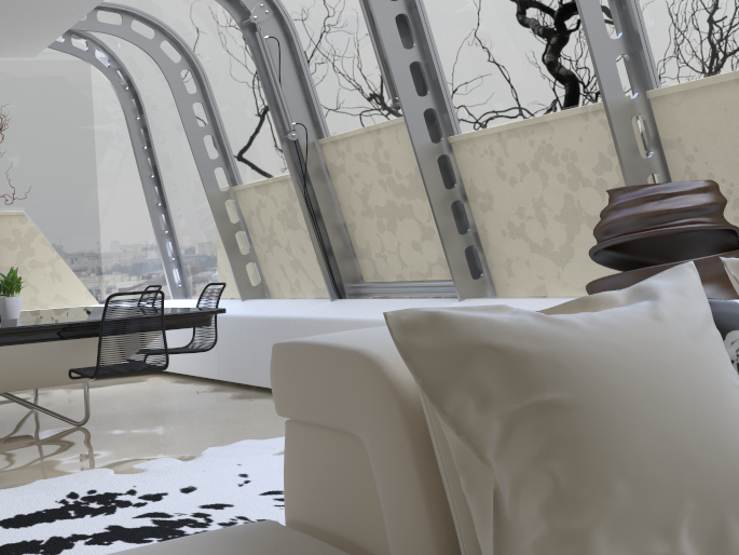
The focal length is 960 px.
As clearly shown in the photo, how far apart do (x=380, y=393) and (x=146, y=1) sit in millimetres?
6720

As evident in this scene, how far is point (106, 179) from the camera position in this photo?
382 inches

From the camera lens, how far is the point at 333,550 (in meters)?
1.80

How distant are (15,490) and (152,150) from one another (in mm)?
5590

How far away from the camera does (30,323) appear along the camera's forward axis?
572 centimetres

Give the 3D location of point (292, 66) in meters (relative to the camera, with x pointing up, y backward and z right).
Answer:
(1.55, -6.97, -0.56)

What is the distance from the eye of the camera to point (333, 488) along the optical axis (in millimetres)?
1912

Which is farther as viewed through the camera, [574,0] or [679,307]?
[574,0]

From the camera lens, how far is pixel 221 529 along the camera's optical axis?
1943mm

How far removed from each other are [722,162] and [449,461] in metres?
3.27

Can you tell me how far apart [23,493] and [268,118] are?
12.9 ft

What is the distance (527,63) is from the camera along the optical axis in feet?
17.1

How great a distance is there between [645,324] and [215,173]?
297 inches

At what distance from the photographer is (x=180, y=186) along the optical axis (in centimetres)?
948

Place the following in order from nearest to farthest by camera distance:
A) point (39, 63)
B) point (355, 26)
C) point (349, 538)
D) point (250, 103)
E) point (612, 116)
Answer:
point (349, 538) → point (612, 116) → point (355, 26) → point (250, 103) → point (39, 63)

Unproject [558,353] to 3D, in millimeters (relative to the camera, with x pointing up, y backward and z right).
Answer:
(-114, -1447, 285)

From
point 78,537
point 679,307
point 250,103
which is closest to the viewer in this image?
point 679,307

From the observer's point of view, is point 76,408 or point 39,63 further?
point 39,63

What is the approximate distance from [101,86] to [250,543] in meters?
8.31

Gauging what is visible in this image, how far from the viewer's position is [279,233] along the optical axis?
803cm

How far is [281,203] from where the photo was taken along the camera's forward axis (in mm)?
7830

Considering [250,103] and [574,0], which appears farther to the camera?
[250,103]

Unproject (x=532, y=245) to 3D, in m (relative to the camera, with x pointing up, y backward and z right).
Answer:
(0.19, -5.60, 0.95)
